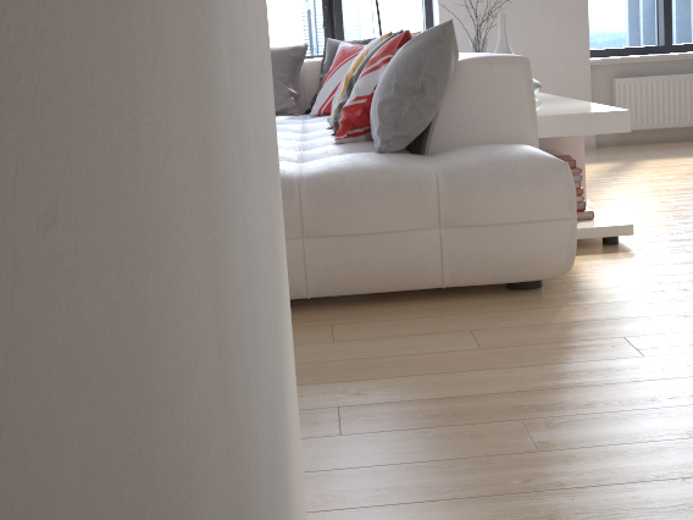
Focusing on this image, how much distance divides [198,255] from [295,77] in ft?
18.6

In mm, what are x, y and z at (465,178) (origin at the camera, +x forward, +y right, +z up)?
(3219, 356, 243)

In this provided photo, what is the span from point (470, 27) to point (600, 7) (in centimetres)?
111

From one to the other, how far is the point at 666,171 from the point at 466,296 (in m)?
2.93

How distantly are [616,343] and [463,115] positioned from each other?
1.22 m

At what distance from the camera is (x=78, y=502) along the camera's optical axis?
8.9 inches

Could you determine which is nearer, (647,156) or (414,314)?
(414,314)

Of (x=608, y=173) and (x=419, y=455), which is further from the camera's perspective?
(x=608, y=173)

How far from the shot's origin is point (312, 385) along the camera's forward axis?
102 inches

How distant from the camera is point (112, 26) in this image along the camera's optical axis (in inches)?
11.8

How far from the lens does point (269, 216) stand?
3.57 ft

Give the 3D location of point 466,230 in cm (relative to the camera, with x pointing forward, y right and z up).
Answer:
(324, 36, 9)

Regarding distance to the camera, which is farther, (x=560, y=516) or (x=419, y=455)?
(x=419, y=455)

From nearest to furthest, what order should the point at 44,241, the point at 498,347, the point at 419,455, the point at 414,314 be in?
the point at 44,241 → the point at 419,455 → the point at 498,347 → the point at 414,314

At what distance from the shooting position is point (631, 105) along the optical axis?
722cm

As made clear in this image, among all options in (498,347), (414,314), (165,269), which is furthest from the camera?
(414,314)

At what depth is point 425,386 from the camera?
2518mm

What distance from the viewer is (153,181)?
0.35 meters

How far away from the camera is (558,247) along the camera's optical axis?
10.7 feet

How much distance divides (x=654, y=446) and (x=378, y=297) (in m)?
1.47

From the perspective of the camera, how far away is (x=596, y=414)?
2250 mm

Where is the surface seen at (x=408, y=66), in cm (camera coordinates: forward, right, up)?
(350, 20, 63)

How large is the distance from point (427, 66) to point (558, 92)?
3895 millimetres
